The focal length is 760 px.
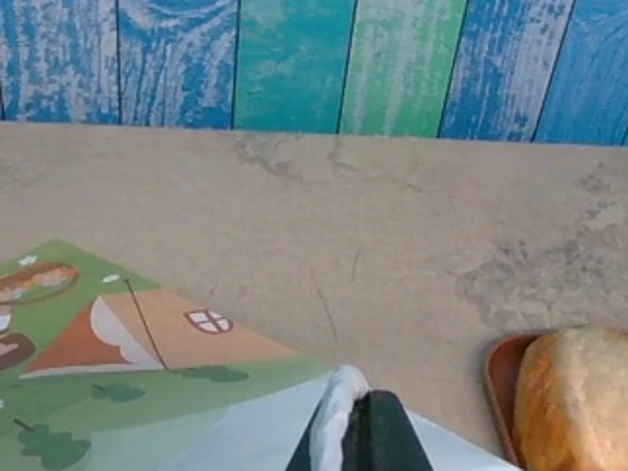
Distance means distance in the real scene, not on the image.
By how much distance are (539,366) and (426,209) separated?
0.648ft

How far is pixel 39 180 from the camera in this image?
0.569 meters

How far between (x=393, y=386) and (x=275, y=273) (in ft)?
0.380

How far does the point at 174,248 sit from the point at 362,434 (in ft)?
1.505

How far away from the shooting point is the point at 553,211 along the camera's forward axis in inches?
23.92

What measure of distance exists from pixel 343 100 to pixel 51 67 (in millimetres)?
245

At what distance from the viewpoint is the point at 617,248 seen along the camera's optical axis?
581 millimetres

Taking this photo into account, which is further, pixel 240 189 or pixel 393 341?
pixel 240 189

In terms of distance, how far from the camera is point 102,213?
55.0cm

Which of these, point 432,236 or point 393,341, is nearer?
point 393,341

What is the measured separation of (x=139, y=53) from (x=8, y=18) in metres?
0.101

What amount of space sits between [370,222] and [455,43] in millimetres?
189

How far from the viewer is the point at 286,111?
2.188 ft

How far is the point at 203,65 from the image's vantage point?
63.1 cm

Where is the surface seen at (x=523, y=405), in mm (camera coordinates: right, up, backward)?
(115, -92, -417)

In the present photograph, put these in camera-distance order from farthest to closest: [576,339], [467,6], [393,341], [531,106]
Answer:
[531,106]
[467,6]
[393,341]
[576,339]

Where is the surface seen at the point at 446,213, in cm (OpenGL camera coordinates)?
(10.4, 1.8, -59.3)

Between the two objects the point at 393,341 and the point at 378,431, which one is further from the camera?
the point at 393,341

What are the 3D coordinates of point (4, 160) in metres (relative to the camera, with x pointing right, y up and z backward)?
(-0.234, 0.057, -0.584)

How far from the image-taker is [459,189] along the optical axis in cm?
61.8

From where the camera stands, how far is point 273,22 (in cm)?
61.3

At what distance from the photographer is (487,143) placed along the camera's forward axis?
676mm

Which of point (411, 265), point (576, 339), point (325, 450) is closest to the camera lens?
point (325, 450)
